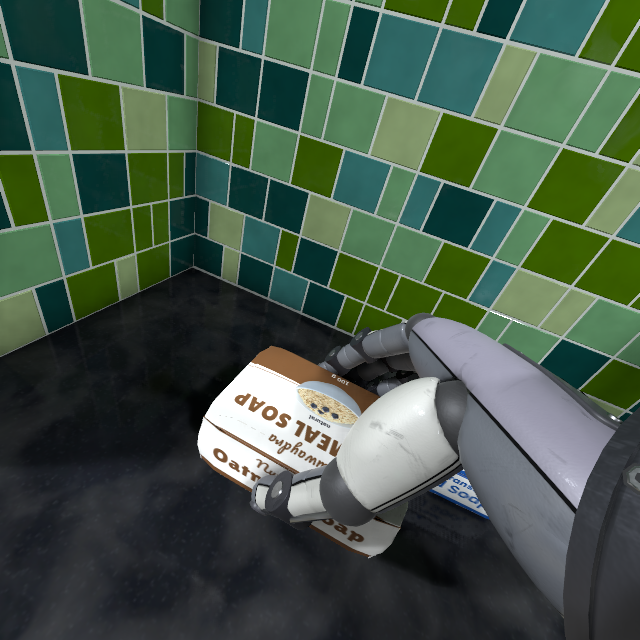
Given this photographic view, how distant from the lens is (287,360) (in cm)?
16.4

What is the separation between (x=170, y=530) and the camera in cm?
17.9

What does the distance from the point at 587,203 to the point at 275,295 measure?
0.324 m

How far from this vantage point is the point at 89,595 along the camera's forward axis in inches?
5.91

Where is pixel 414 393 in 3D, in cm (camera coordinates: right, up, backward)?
(2.4, -1.9, -7.8)

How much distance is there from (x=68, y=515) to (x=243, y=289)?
0.287m

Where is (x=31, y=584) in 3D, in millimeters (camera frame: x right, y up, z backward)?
(-141, -129, -148)

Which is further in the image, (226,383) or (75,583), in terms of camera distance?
(226,383)

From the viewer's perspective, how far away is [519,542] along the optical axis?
0.175 ft

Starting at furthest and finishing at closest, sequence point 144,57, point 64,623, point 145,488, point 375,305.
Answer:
point 375,305 → point 144,57 → point 145,488 → point 64,623

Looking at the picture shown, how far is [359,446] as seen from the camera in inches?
3.19

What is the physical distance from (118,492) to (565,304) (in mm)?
393

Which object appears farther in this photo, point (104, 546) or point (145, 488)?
point (145, 488)

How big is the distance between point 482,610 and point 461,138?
34.1 centimetres

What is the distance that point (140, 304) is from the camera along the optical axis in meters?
0.334

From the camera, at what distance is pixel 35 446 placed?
19.7 centimetres

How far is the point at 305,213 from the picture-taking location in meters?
0.337

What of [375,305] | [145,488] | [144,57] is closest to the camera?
[145,488]

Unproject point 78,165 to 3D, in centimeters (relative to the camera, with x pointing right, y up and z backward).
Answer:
(-18.8, 12.1, -23.7)

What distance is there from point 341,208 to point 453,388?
27.9 cm

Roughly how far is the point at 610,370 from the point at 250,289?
41.0cm

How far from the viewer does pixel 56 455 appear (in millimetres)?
195

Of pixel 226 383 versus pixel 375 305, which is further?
pixel 375 305
